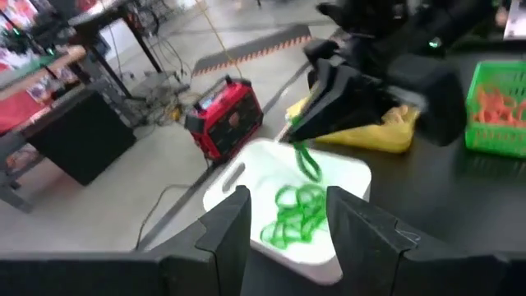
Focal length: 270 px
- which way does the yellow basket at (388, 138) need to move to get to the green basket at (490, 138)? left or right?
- Right
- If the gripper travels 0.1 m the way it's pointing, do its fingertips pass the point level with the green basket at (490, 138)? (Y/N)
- N
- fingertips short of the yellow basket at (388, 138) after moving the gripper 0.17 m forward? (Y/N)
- Y
